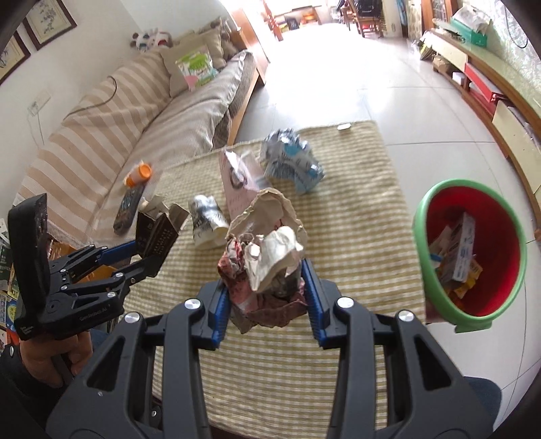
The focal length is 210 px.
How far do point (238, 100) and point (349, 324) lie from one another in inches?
47.78

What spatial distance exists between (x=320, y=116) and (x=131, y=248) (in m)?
1.187

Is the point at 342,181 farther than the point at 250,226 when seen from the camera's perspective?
Yes

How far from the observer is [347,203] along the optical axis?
282 mm

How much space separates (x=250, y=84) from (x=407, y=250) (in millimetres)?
1399

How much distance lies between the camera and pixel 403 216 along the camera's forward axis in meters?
0.238

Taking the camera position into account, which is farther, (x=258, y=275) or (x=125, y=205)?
(x=125, y=205)

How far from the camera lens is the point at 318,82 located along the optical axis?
1.351 metres

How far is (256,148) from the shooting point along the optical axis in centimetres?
42.1

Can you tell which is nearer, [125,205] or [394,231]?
[394,231]

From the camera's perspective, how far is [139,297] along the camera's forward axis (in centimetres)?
33.2

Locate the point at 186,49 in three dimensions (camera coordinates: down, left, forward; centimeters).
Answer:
(-117.2, 59.5, 107.5)

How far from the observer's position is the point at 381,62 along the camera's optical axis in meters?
1.278

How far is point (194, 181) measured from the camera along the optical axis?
443 millimetres

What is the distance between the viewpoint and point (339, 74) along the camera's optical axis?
4.381ft

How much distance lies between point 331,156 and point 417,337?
32.1 cm

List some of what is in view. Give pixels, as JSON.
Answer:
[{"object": "red bin", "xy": [473, 209]}]

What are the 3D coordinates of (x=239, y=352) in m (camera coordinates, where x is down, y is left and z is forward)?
(0.184, 0.038, 0.226)
